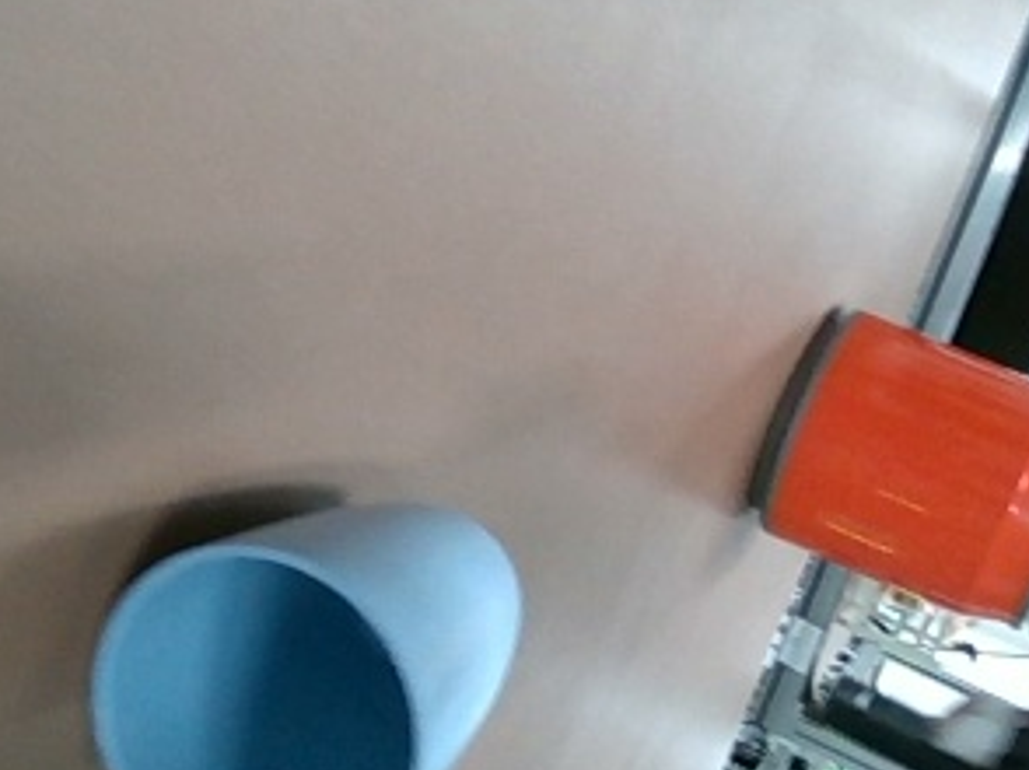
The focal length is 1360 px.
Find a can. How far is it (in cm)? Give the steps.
Pixel: (932, 470)
Endpoints: (875, 580), (968, 353)
Size in pixels = √((968 − 875)² + (580 − 353)²) = 245 px
True size ≈ 17.3 cm
Distance from the camera = focal length × true size / size in pixels = 1360 × 17.3 / 245 = 96.0 cm
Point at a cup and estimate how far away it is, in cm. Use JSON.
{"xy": [302, 687], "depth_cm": 35.9}
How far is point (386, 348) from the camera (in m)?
0.37
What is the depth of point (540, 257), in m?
0.45
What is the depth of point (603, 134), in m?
0.46
